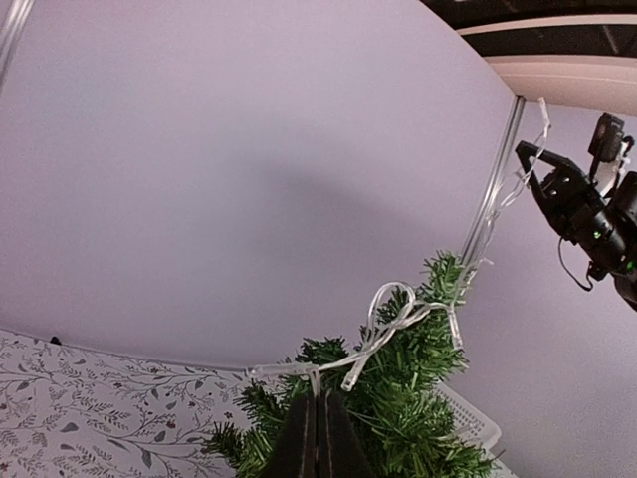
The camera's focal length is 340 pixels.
Q: Quick one: depth of point (108, 173), in centimeters? No need to be exact. Just the number.
A: 51
Q: Report the depth value at point (182, 389). (in centimeters) No need to be exact. Just the number.
A: 58
Q: Distance of point (295, 63) from the lens, in centimeters? No need to be exact. Just the number.
A: 58
Q: Camera-to-point (346, 77) range, in centimeters? No need to be exact. Just the number.
A: 63
